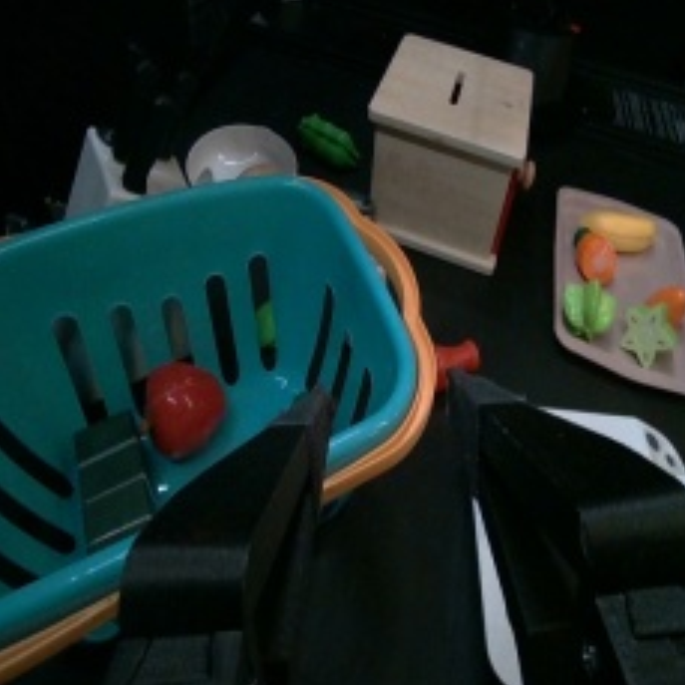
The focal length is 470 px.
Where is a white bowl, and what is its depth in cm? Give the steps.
Pixel: (225, 154)
Endpoints: (190, 157), (288, 145)
Span in pixels = √((288 − 190)² + (157 − 145)²) = 99 px
Real span ≈ 9.9 cm
Distance from the camera = focal length × real span ÷ span in pixels = 470 × 9.9 ÷ 99 = 47.0 cm
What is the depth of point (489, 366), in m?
0.400
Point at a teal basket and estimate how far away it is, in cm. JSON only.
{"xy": [270, 285], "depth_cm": 33.5}
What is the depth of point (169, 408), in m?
0.296
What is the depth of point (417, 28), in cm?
73.6
